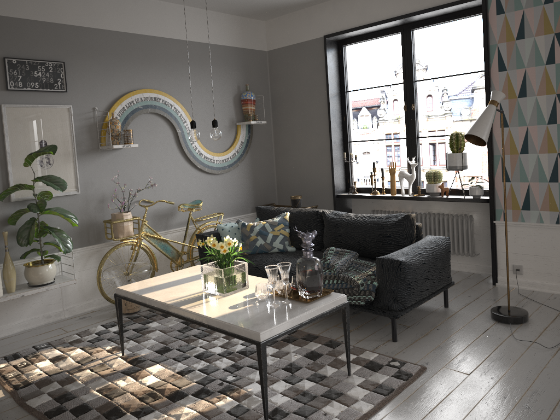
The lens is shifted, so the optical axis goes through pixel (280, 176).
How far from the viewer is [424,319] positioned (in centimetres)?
372

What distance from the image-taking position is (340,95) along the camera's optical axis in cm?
570

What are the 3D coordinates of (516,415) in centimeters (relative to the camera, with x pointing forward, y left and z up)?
(239, -117, -118)

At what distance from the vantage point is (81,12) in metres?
4.46

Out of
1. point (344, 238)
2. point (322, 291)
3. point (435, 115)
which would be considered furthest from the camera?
point (435, 115)

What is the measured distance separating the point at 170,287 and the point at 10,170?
6.07 feet

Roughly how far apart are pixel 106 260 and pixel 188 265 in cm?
96

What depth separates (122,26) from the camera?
476 cm

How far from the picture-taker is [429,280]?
354 cm

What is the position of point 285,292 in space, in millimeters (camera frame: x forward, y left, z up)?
(2774, -33, -661)

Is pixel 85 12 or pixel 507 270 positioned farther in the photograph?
pixel 85 12

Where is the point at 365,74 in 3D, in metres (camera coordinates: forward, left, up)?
(41.16, -7.23, 8.70)

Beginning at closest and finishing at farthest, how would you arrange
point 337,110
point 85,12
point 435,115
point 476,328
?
point 476,328 < point 85,12 < point 337,110 < point 435,115

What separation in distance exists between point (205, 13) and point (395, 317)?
3.93m

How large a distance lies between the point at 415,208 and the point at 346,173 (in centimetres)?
93

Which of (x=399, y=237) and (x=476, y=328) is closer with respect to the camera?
(x=476, y=328)

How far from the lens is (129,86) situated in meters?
4.81

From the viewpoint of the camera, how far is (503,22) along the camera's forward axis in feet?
13.8

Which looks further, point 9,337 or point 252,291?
point 9,337

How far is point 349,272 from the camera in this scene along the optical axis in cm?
364

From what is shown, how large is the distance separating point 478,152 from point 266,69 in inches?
1278

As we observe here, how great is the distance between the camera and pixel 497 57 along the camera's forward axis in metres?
4.28

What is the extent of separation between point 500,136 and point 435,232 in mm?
1268
